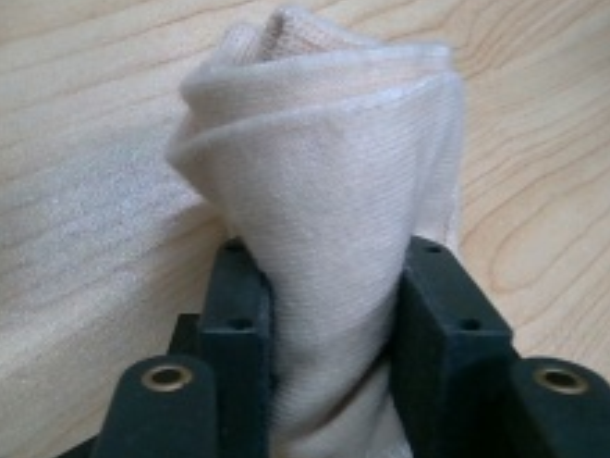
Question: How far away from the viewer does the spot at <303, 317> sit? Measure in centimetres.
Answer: 8.6 cm

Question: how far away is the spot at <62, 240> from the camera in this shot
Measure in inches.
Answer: 4.2 in

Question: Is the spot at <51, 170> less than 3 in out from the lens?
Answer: Nope

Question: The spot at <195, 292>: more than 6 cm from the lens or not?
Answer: Yep

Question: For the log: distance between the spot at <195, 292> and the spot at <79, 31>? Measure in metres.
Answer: 0.063 m

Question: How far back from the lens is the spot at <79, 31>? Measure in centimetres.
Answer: 12.8 cm

